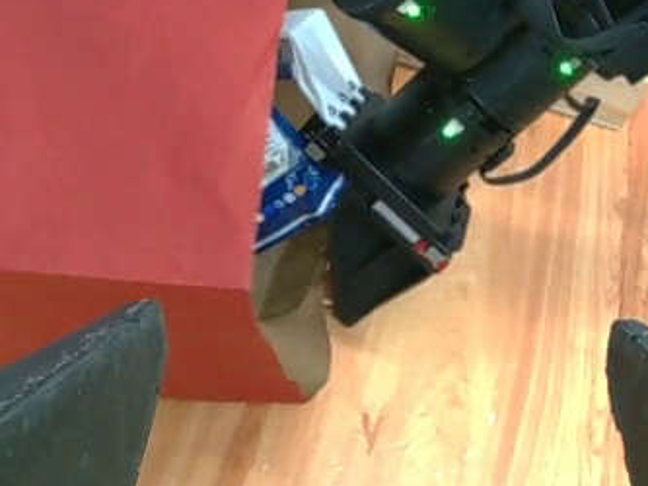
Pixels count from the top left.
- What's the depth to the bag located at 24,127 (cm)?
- ~30.6 centimeters.
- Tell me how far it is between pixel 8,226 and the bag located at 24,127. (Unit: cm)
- ~4.3 centimeters.
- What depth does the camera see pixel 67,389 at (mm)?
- ~108 millimeters.
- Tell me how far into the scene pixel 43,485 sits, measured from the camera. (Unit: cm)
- ~10.2 centimeters.
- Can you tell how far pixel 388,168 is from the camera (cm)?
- ~37.1 centimeters.
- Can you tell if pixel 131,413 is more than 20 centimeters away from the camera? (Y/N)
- N.
